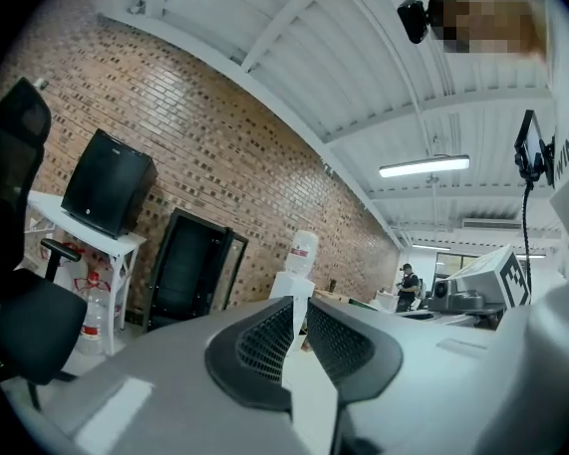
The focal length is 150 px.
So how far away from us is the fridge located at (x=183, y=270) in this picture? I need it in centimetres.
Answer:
Close to 104.6 centimetres.
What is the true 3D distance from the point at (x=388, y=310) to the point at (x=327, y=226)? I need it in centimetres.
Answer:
Best guess: 280.2 centimetres.
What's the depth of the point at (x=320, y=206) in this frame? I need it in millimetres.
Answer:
It's about 1958 millimetres away.
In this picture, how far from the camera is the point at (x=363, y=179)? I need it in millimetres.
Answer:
Somewhere near 2629 millimetres.
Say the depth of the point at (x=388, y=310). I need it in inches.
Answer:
That's 110.5 inches.
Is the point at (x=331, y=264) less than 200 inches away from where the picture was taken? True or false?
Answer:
true
